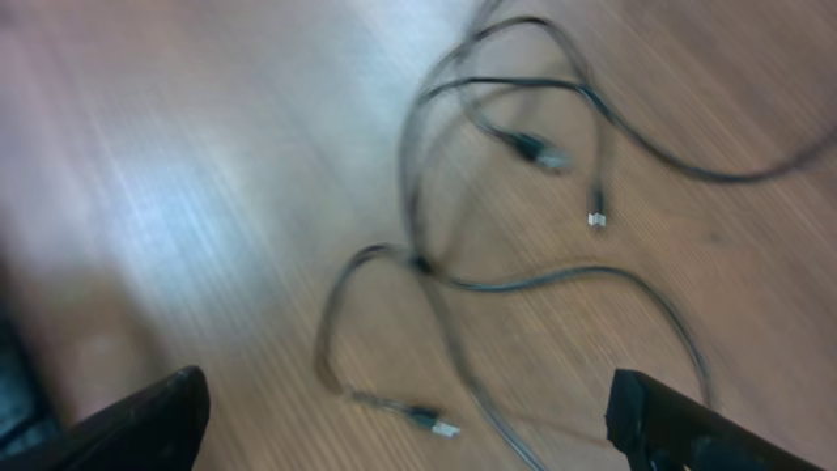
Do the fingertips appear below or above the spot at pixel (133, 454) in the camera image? The fingertips appear above the spot at pixel (133, 454) in the camera image.
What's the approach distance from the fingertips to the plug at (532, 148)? That'd be 19.7 cm.
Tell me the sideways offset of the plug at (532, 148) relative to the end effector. Best guess: 7.4 cm right.
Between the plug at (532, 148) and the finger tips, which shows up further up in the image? The plug at (532, 148) is further up in the image.
